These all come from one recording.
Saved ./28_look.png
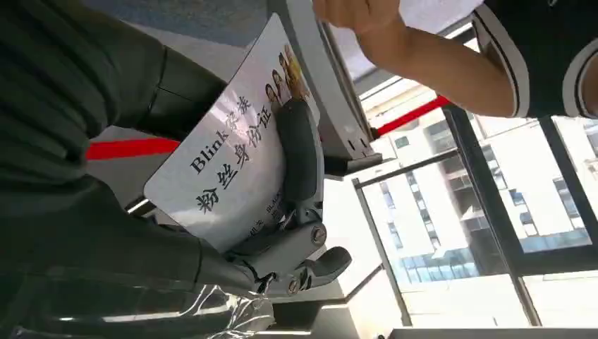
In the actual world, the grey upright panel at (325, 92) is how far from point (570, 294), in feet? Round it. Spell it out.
Ten feet.
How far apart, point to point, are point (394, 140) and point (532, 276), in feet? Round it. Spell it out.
Six feet.
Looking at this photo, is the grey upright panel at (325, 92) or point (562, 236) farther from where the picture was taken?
Point (562, 236).
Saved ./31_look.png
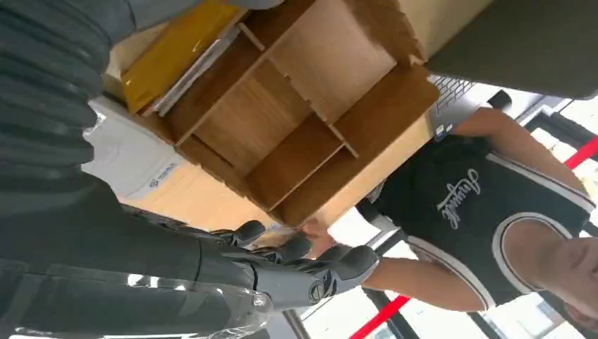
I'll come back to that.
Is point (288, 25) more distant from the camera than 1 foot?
No.
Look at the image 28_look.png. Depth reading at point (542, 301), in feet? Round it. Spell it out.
Nine feet.
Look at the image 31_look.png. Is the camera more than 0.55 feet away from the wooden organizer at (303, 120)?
Yes.
